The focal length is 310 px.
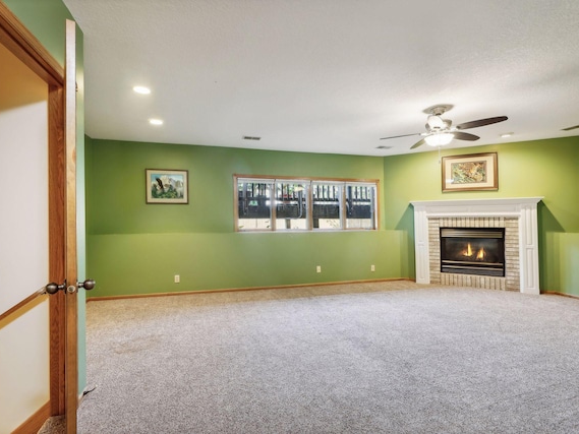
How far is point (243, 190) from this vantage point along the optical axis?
219 inches

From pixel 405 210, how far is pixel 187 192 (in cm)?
417

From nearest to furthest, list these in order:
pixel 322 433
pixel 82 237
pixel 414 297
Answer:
pixel 322 433
pixel 82 237
pixel 414 297

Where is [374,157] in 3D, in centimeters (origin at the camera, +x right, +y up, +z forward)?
(173, 122, 633)

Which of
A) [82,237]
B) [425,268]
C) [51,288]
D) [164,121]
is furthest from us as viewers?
[425,268]

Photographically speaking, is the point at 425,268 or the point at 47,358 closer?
the point at 47,358

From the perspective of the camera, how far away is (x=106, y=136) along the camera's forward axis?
4.62 metres

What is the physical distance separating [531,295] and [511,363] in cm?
312

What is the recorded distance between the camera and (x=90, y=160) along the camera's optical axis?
467cm

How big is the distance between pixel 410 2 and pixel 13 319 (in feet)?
9.61

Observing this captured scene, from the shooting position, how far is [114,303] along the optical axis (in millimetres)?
4460

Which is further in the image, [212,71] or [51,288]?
[212,71]

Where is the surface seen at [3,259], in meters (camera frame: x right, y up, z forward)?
(-1.62, -0.24, 1.68)

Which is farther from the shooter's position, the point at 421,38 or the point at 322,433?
the point at 421,38

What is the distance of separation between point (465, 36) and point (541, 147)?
4.23 meters

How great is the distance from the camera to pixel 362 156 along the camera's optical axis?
625 cm

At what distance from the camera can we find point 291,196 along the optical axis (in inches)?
231

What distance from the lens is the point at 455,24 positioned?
2.07m

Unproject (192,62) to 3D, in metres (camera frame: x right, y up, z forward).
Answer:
(-0.79, 1.25, 2.47)

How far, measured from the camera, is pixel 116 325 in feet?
11.6

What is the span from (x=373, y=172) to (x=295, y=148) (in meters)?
1.78

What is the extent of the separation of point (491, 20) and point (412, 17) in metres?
0.53

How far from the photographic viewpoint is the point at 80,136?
2.13 meters
